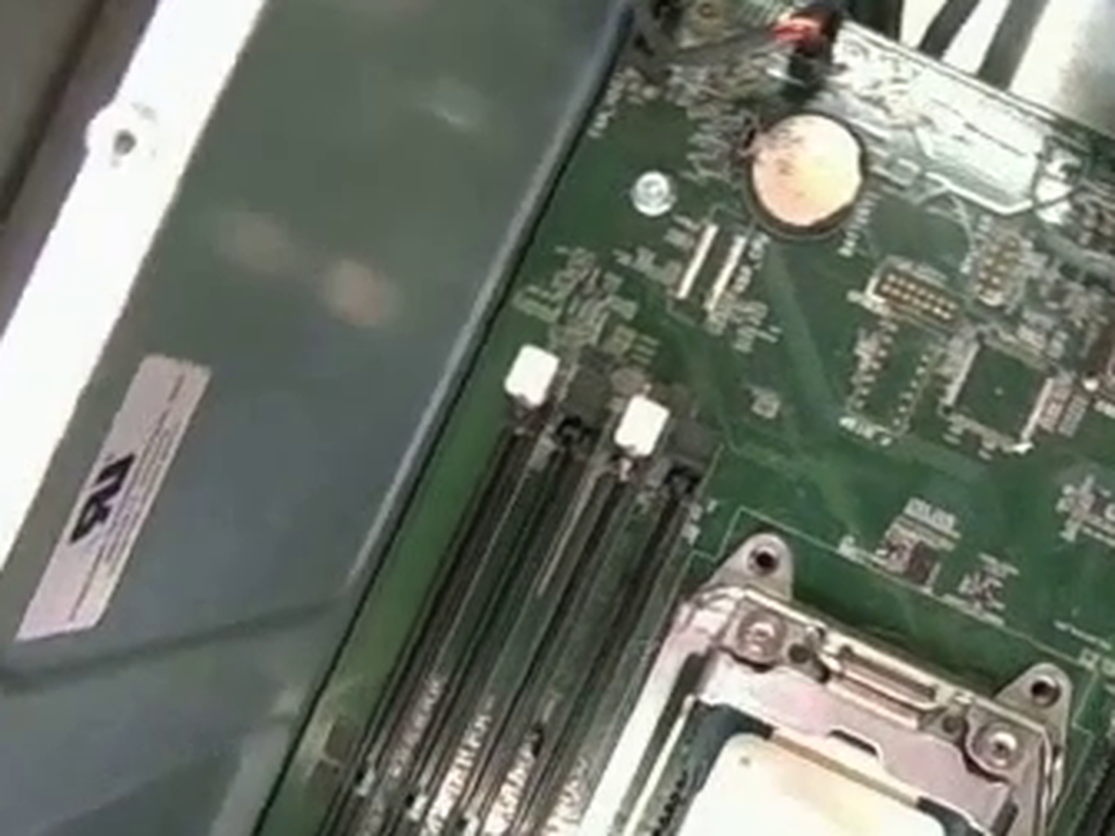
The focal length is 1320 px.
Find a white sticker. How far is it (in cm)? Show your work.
Location: (111, 509)
Endpoints: (54, 635), (177, 359)
Size in the image = √((177 − 54)² + (635 − 359)²) = 302 px
Actual size ≈ 3.0 cm
Depth = focal length × actual size ÷ size in the image = 1320 × 3.0 ÷ 302 = 13.1 cm
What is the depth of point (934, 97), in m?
0.240
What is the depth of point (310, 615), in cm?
21.7
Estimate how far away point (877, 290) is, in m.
0.239
